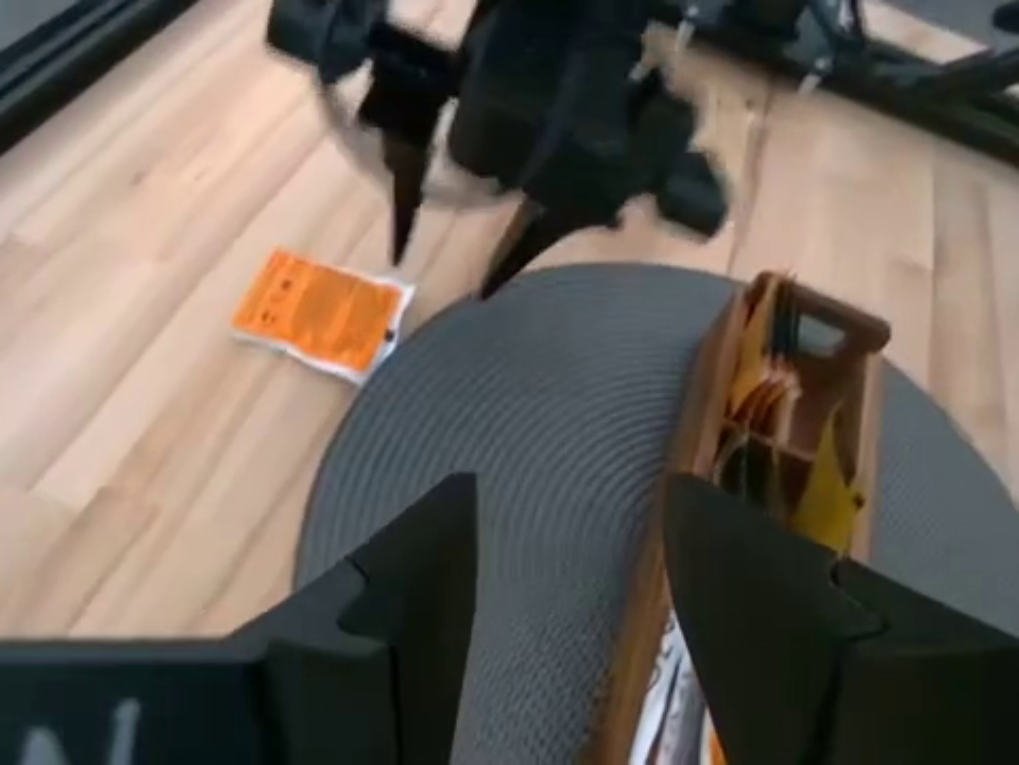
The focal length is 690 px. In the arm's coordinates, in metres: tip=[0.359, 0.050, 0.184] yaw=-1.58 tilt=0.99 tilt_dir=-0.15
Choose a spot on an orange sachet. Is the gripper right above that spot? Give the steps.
Orange sachet: at (319, 317)
Where the gripper would land: (440, 725)
Gap right in the picture ≈ -0.072 m
Gap up in the picture ≈ 0.179 m
Picture right, in the arm's axes = (cos(yaw), sin(yaw)) = (cos(-1.58), sin(-1.58)) = (-0.009, -1.000)
Picture up, in the arm's axes = (-sin(yaw), cos(yaw)) = (1.000, -0.009)
Move = gap right × picture right + gap up × picture up = -0.072 × (-0.009, -1.000) + 0.179 × (1.000, -0.009) = (0.180, 0.070) m
Target = tip + move = (0.359, 0.050) + (0.180, 0.070) = (0.539, 0.120) m
Length of the move = √(0.180² + 0.070²) = 0.193 m
Lined up (within 0.02 m)? 0.193 ≥ 0.02, so no
